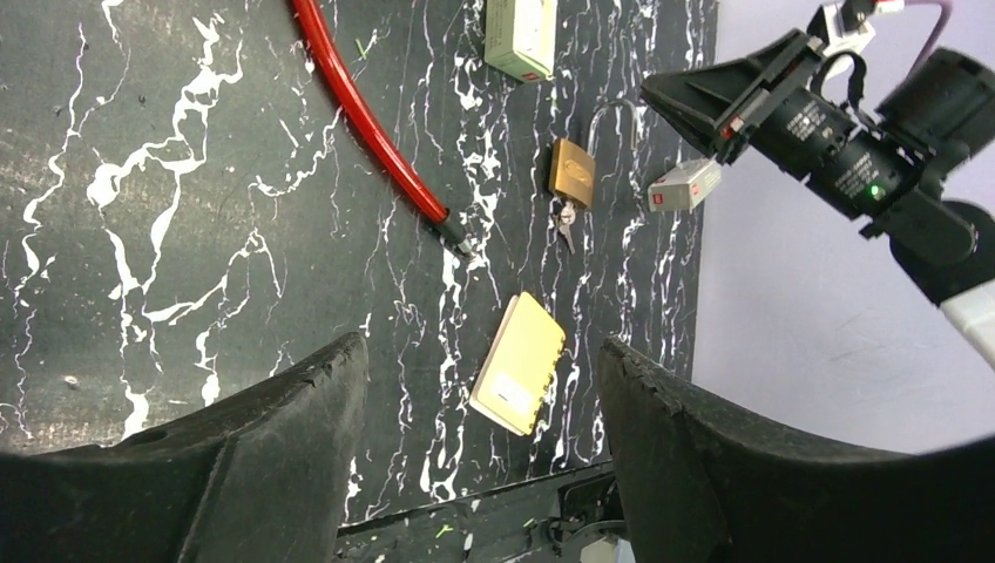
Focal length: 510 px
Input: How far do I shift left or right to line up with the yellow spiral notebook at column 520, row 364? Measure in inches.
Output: That's 1.2 inches to the right.
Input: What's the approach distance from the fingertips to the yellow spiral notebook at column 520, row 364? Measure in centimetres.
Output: About 14.9 centimetres along the axis.
